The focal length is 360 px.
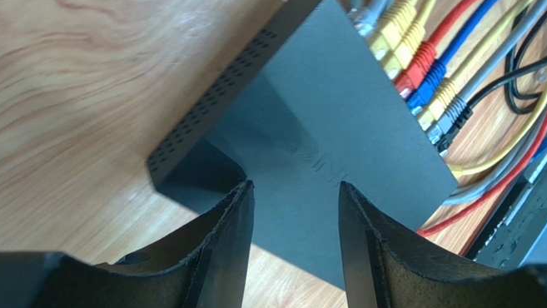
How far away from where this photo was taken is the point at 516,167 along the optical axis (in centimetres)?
31.7

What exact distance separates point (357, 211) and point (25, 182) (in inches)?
4.72

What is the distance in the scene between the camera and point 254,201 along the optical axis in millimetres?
154

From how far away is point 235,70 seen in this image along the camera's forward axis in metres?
0.149

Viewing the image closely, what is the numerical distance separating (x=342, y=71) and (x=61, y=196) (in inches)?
4.86

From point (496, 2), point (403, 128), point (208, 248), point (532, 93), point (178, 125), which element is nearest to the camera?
point (208, 248)

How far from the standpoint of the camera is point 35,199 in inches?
5.54

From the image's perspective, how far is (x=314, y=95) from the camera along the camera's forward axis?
15.1 centimetres

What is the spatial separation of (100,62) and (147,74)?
17mm

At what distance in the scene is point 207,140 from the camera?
0.138 meters

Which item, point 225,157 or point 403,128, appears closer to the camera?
point 225,157

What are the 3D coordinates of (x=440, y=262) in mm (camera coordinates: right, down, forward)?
(33, 22, 69)

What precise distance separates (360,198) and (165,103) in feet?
0.292

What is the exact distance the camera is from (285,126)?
0.498ft

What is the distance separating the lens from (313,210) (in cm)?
17.5

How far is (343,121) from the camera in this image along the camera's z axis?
6.43 inches

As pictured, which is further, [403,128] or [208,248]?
[403,128]

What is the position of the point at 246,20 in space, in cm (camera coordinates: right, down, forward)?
(-1.2, -5.9, 15.9)

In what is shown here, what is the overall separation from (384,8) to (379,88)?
0.038m

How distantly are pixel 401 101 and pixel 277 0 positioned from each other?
0.077 meters

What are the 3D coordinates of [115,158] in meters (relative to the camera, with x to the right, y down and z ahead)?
(-0.064, 0.002, 0.150)

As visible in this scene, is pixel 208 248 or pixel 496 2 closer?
pixel 208 248

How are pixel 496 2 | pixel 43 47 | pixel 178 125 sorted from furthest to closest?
1. pixel 496 2
2. pixel 178 125
3. pixel 43 47
